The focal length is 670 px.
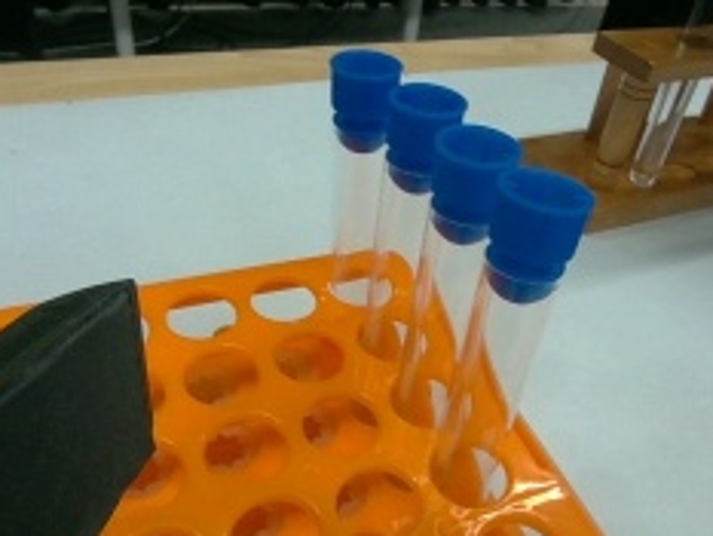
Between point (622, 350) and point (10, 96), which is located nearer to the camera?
point (622, 350)

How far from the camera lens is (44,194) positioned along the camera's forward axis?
0.30 metres

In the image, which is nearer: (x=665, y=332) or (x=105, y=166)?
(x=665, y=332)

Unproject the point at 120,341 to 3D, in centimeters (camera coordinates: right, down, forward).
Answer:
(-2.7, 0.8, 7.8)

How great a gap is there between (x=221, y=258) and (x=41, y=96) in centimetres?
20.6

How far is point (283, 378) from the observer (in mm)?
166

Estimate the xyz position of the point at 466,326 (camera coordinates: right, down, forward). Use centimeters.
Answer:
(2.2, 1.2, 13.1)

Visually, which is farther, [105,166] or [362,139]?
[105,166]

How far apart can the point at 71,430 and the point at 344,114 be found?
102 millimetres

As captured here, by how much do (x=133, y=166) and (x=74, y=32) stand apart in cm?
184.8

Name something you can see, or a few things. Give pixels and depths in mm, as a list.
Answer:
- tubes [466, 268]: 132 mm

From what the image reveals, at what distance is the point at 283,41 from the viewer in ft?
6.69

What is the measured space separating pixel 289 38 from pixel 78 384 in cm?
211.5

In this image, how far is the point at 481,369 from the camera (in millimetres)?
131

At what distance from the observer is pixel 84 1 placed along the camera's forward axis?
202.8 centimetres

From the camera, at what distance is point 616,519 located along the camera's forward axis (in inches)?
7.71

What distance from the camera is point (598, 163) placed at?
312 mm

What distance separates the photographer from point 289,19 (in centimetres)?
216.9
